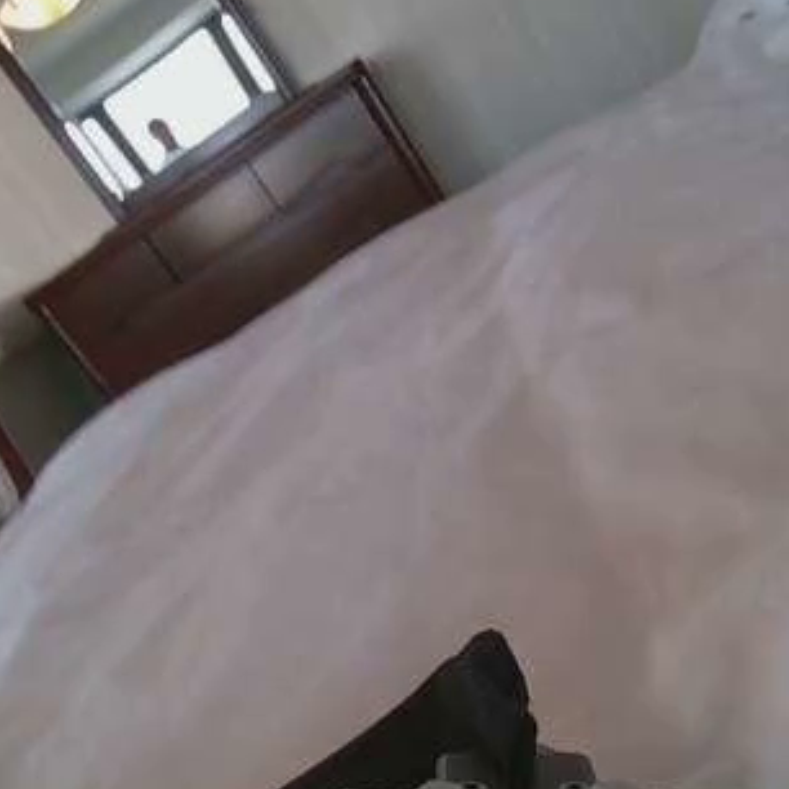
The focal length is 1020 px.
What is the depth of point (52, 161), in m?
3.077
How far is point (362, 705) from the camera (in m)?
0.343
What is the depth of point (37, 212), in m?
3.142
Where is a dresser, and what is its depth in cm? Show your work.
Position in the image: (331, 171)
Edge pixels: (66, 343), (402, 126)
Apparent size = √((402 − 66)² + (343 − 126)²) = 400 px
Actual size ≈ 111.1 cm
Distance from the camera = focal length × actual size / apparent size = 1020 × 111.1 / 400 = 283.3 cm
